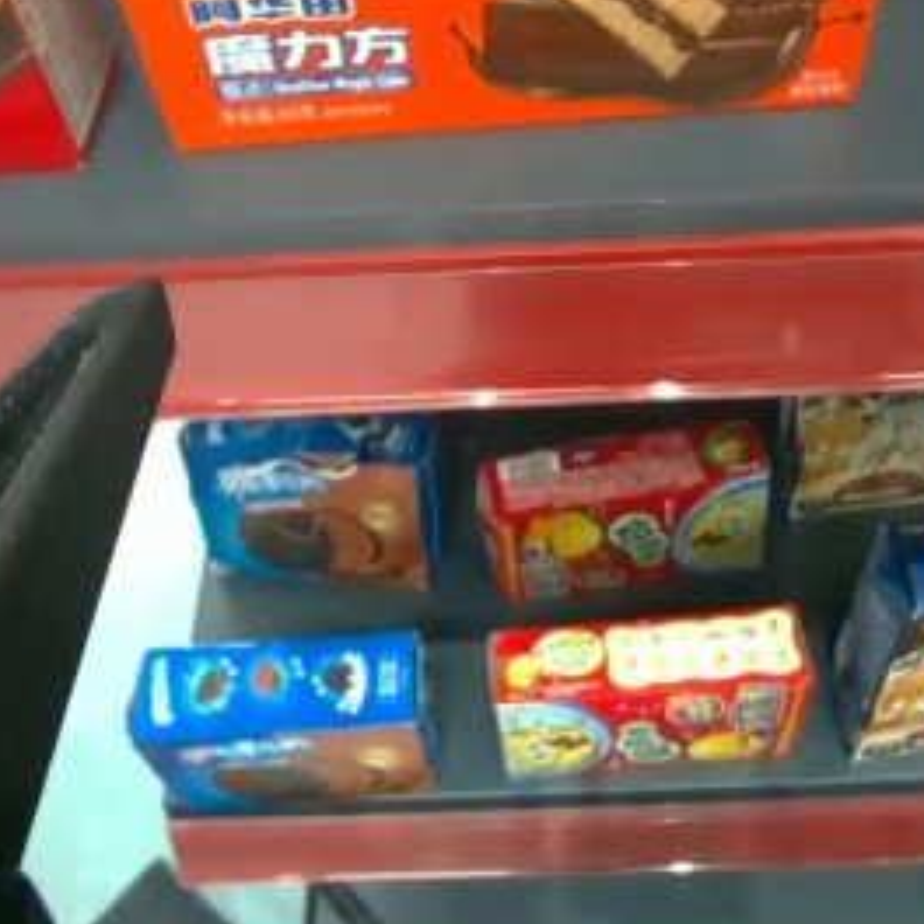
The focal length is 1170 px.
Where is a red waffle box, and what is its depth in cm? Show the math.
Position in the image: (631, 509)
Endpoints: (483, 529), (768, 493)
Size in pixels = √((768 − 483)² + (529 − 493)²) = 287 px
Physical size ≈ 14.3 cm
Distance from the camera = focal length × physical size ÷ size in pixels = 1170 × 14.3 ÷ 287 = 58.3 cm
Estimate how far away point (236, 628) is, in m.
0.62
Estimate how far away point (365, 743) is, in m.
0.52
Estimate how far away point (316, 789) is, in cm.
55.8
